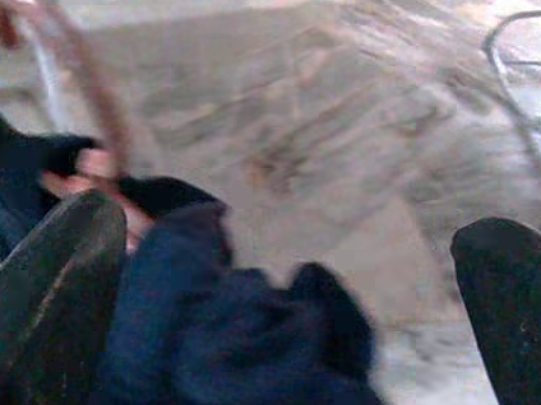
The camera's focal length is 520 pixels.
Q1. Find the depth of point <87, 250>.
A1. Approx. 7.5 centimeters

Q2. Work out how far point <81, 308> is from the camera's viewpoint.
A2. Approx. 7.3 centimeters

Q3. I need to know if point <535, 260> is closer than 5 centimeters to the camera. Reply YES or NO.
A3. NO

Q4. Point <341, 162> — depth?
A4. Approx. 125.2 centimeters

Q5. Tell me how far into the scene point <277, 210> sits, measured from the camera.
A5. Approx. 110.4 centimeters

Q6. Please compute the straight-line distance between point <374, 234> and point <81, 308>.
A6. Approx. 107.2 centimeters

